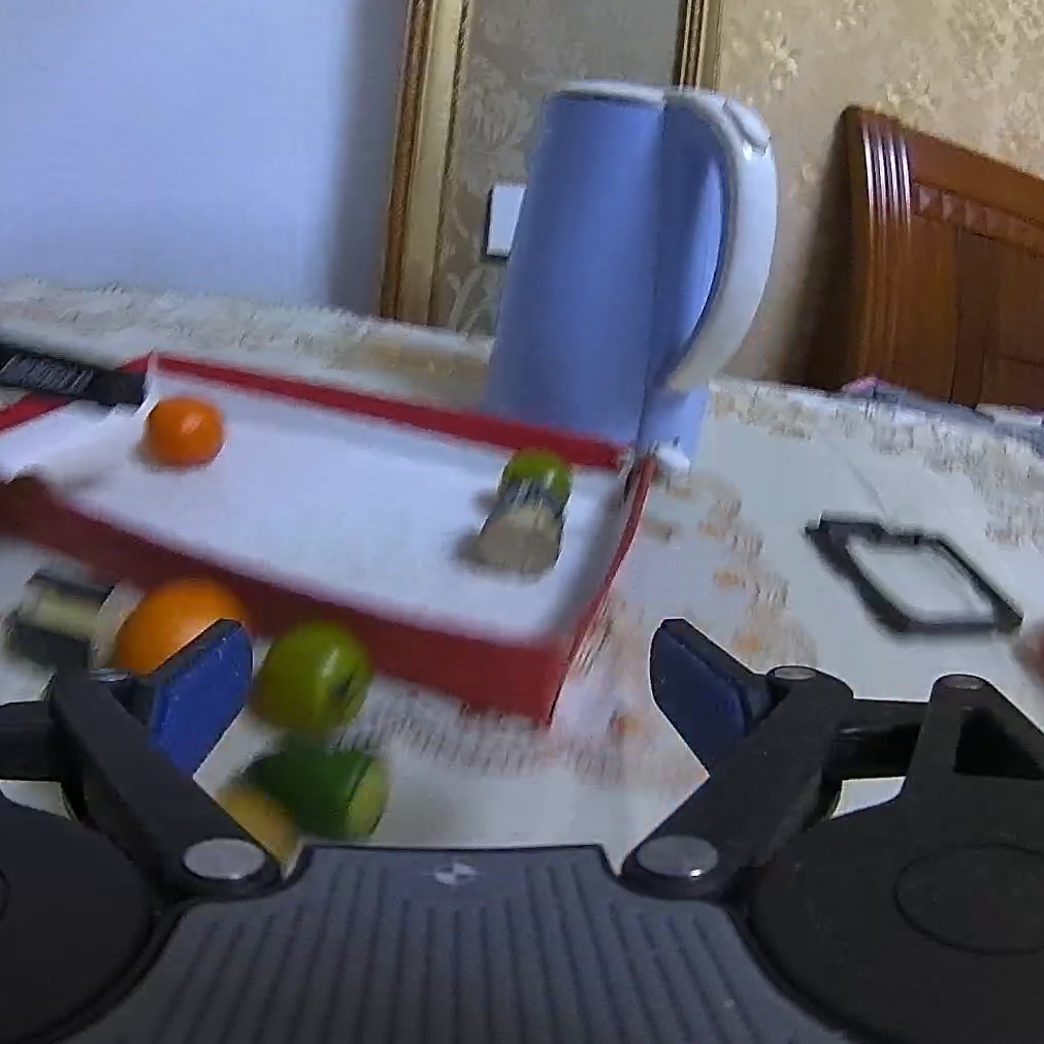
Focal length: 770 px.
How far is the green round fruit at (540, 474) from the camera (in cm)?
37.4
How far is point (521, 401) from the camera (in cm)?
48.2
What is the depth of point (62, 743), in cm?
7.9
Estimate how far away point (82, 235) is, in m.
1.049
